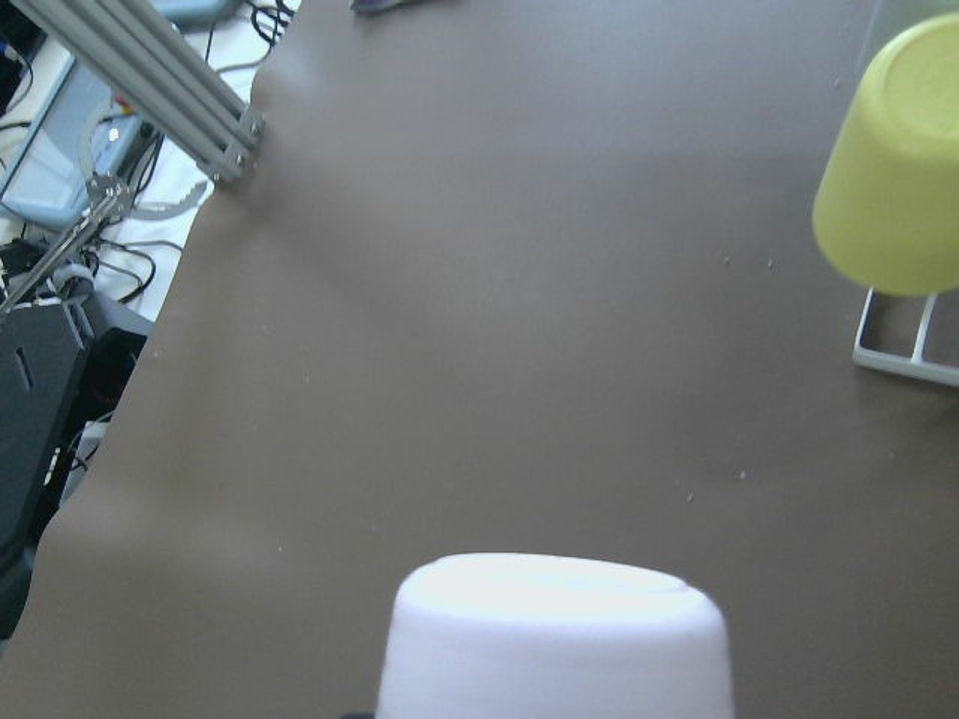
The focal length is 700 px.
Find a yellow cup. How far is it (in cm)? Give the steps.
Location: (887, 201)
Opposite edges: (886, 45), (886, 292)
Size in the image = 292 - 45 = 247 px
Actual size: about 8.9 cm
Depth = focal length * actual size / size in the image = 700 * 8.9 / 247 = 25.2 cm
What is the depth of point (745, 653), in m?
0.327
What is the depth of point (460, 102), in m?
0.546
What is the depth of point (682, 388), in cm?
38.8
